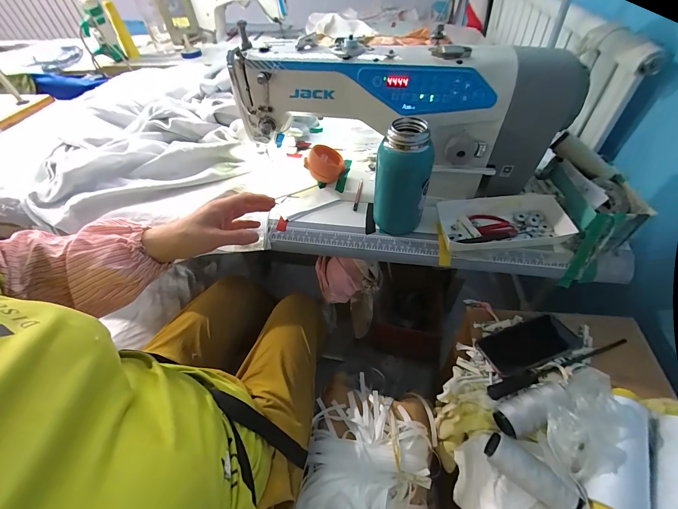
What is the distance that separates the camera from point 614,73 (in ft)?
2.07

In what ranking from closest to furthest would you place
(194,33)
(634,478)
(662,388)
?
1. (634,478)
2. (662,388)
3. (194,33)

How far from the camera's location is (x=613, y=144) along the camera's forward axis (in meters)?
0.68

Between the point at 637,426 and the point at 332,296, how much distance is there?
51.3 cm

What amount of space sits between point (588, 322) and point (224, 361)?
2.307ft

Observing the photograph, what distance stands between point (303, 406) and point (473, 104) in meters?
0.54

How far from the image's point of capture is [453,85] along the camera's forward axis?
40.8 cm

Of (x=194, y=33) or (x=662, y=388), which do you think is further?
(x=194, y=33)

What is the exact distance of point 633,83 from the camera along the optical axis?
0.59 m

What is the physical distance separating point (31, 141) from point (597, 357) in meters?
1.73

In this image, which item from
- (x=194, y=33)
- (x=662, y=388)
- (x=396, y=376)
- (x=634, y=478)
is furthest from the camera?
(x=194, y=33)

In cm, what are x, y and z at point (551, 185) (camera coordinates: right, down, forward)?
(38.5, -12.5, 53.8)

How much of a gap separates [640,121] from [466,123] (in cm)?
49.7

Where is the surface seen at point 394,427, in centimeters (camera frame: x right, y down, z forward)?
(10.5, 32.9, 56.4)

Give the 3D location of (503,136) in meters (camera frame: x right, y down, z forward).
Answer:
(0.249, -0.179, 0.449)

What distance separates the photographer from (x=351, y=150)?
69.9cm

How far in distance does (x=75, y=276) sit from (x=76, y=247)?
1.28 inches

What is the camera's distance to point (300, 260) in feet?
4.05

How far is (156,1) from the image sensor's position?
1174mm

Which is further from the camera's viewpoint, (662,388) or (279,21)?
(279,21)

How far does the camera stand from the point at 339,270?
0.66 metres

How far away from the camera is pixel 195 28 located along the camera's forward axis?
1.32m

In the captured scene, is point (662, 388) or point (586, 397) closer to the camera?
point (586, 397)
